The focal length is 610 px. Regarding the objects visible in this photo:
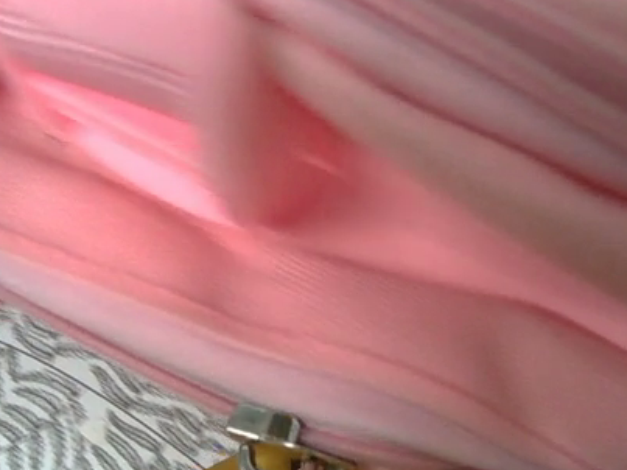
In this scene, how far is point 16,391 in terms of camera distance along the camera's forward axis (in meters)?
0.149

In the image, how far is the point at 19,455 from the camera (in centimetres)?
14.1

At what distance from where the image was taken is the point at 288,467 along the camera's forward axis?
0.079m

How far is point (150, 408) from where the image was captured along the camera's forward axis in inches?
5.68

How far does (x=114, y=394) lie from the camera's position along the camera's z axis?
0.146 metres

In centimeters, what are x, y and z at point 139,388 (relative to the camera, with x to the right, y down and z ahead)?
(-4.2, 3.7, 14.7)

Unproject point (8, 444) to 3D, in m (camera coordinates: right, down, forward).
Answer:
(-0.073, 0.050, 0.143)

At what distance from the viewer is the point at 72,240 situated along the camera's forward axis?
73 mm

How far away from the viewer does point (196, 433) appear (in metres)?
0.141

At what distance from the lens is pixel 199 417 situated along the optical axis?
14.2cm

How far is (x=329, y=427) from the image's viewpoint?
7.1 centimetres
